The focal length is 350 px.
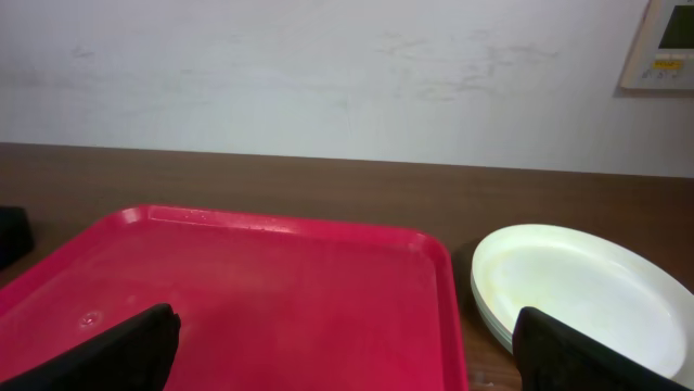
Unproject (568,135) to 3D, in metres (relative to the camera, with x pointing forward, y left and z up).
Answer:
(0.557, -0.359, 0.094)

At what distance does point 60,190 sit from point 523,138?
0.722m

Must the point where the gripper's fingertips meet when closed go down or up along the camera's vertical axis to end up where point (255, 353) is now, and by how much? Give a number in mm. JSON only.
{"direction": "down", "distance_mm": 92}

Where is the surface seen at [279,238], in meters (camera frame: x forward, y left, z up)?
(0.413, 0.076, -0.052)

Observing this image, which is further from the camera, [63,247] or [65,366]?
[63,247]

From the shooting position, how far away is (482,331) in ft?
0.993

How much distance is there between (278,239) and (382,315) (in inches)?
6.27

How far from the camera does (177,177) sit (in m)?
0.562

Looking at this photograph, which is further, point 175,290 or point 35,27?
point 35,27

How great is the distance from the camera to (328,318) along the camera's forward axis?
1.015 feet

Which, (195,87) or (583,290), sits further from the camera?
(195,87)

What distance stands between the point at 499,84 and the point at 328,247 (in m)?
0.368

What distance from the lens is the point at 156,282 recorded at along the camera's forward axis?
349mm

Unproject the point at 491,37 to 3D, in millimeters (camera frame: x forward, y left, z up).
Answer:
(506, -214, 226)

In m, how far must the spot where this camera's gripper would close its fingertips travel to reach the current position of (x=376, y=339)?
0.216

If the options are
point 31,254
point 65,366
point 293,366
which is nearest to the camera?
point 65,366

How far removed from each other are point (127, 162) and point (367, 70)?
44.3 cm

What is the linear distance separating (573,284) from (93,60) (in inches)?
30.28

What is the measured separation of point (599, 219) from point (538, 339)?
0.473 meters

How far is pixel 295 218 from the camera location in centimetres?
42.3

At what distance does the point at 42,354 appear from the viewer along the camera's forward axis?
27.7 cm

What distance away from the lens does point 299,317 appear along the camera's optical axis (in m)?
0.310

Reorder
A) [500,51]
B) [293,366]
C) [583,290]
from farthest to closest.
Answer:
[500,51], [583,290], [293,366]

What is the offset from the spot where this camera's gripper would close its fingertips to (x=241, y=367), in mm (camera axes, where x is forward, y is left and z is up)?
(173, 78, -98)

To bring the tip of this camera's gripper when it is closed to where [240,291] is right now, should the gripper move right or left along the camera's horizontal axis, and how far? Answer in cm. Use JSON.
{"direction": "left", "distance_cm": 10.0}

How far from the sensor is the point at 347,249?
0.398m

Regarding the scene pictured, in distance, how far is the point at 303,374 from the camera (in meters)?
0.263
